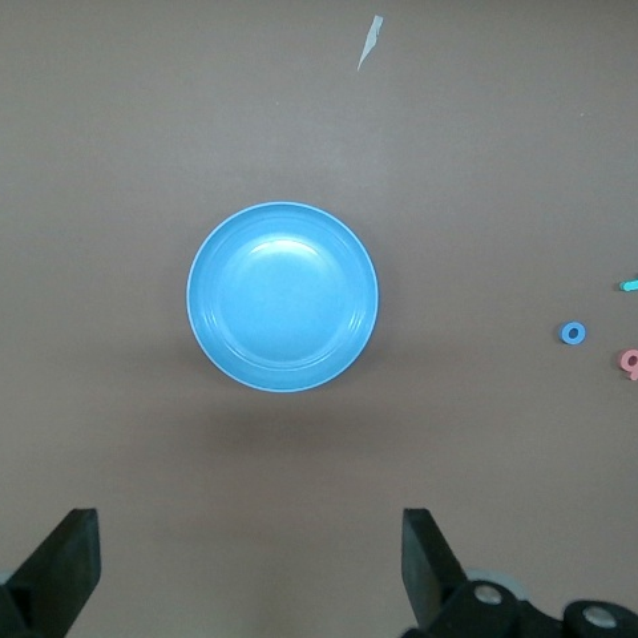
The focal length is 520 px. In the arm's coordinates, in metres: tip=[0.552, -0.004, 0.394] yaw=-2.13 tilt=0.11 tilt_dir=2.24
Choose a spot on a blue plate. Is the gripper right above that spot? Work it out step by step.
Blue plate: at (282, 298)
Going straight down, the gripper lands at: (288, 313)
Gap right in the picture ~ -0.006 m
Gap up in the picture ~ 0.017 m
Picture right, in the arm's axes = (cos(yaw), sin(yaw)) = (cos(-2.13), sin(-2.13)) = (-0.531, -0.848)
Picture up, in the arm's axes = (-sin(yaw), cos(yaw)) = (0.848, -0.531)
Move = gap right * picture right + gap up * picture up = -0.006 * (-0.531, -0.848) + 0.017 * (0.848, -0.531) = (0.018, -0.004) m
Goal = tip + move = (0.552, -0.004) + (0.018, -0.004) = (0.570, -0.008) m
Distance to move = sqrt(0.018**2 + (-0.004)**2) = 0.018 m
Lined up (within 0.02 m)? 0.018 < 0.02, so yes
